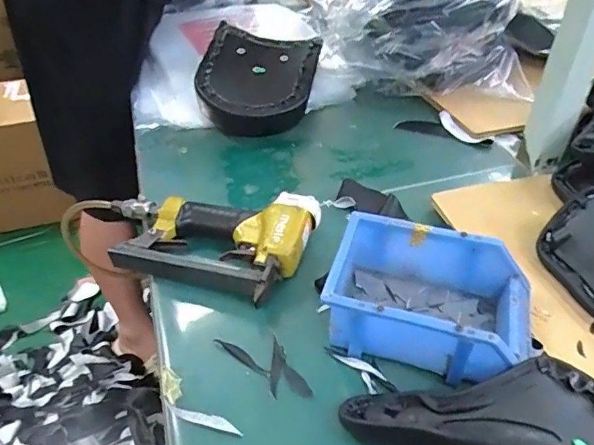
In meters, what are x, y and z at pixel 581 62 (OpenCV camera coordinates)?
(0.327, -0.184, 0.573)

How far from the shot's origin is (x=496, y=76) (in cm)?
83.3

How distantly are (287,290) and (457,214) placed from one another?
216 mm

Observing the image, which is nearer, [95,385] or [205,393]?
[205,393]

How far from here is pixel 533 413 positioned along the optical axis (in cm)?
36.3

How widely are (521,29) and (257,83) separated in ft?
1.563

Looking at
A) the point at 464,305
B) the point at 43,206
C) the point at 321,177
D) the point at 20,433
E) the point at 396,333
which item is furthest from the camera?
the point at 43,206

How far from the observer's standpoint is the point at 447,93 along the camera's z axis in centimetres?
82.1

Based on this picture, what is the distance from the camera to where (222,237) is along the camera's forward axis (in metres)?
0.556

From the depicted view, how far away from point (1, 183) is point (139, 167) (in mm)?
1104

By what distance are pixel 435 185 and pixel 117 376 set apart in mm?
879

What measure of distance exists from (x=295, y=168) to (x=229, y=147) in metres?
0.105

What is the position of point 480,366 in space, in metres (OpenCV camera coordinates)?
(0.154, 0.120, 0.418)

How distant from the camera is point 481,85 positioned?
2.625 feet

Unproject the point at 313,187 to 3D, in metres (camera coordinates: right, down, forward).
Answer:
(0.022, -0.047, 0.666)

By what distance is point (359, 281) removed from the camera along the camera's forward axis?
535 millimetres

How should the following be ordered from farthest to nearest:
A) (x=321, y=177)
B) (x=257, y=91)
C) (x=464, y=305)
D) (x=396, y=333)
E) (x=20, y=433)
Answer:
(x=20, y=433) > (x=257, y=91) > (x=321, y=177) > (x=464, y=305) > (x=396, y=333)

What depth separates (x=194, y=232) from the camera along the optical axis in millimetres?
569

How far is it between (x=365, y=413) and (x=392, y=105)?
1.914 ft

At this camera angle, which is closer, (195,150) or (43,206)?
(195,150)

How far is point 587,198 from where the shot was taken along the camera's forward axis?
51.2cm

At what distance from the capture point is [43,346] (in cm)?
134.2

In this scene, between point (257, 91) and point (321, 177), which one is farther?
point (257, 91)
